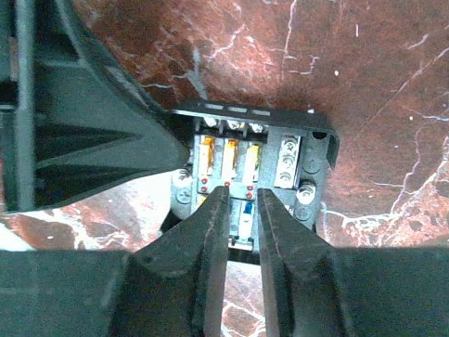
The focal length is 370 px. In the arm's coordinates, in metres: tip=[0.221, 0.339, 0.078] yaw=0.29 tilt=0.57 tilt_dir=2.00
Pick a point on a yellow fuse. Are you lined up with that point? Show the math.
Yellow fuse: pixel (207, 141)
Where the gripper would land: (242, 159)
Error right in the picture ~ -0.018 m
Error up in the picture ~ 0.010 m
Picture right, in the arm's axes = (cos(yaw), sin(yaw)) = (cos(0.29), sin(0.29)) = (0.958, 0.286)
Picture up, in the arm's axes = (-sin(yaw), cos(yaw)) = (-0.286, 0.958)
Move = error right * picture right + error up * picture up = -0.018 * (0.958, 0.286) + 0.010 * (-0.286, 0.958) = (-0.020, 0.004) m
Goal = tip + move = (0.221, 0.339) + (-0.020, 0.004) = (0.201, 0.343) m
Distance to move = sqrt((-0.020)**2 + 0.004**2) = 0.02040 m
Lined up (within 0.02 m)? 0.02040 >= 0.02, so no
